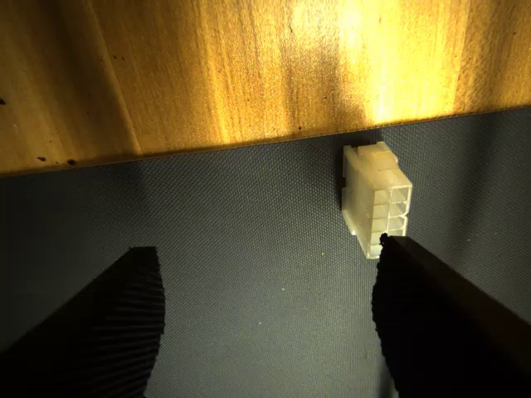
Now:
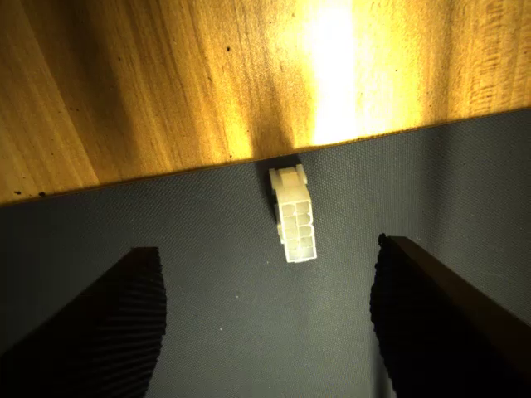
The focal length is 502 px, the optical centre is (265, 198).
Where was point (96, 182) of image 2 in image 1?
[138, 151]
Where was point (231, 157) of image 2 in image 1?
[300, 130]
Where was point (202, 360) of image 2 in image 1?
[236, 355]
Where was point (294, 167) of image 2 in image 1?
[377, 145]
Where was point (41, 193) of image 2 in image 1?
[70, 161]
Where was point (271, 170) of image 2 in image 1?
[347, 147]
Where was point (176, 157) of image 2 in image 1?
[235, 126]
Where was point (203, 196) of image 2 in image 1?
[261, 175]
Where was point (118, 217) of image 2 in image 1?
[158, 193]
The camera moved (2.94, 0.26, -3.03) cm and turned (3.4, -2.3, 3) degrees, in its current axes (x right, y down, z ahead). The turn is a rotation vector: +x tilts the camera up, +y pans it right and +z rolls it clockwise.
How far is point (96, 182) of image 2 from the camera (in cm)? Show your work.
Match in image 1: (138, 151)
Lens distortion: small
With the camera's turn undone = (138, 151) rotated by (-3.4, 2.3, -3) degrees = (158, 187)
Shift in x = 158 - 96 = 62 px
Pixels from centre = 158 - 265 = -107 px
Depth = (focal length · move right - pixels from centre · move ahead) / shift = (502 · 2.94 - (-107) · (-3.03)) / 62 = (1475.88 - 324.21) / 62 = 1151.67 / 62 = 18.6 cm
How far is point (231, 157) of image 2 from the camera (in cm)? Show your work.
Match in image 1: (300, 130)
Lens distortion: small
With the camera's turn undone = (300, 130) rotated by (-3.4, 2.3, -3) degrees = (317, 158)
Shift in x = 317 - 231 = 86 px
Pixels from centre = 317 - 265 = 52 px
Depth = (focal length · move right - pixels from centre · move ahead) / shift = (502 · 2.94 - 52 · (-3.03)) / 86 = (1475.88 - (-157.56)) / 86 = 1633.44 / 86 = 19.0 cm
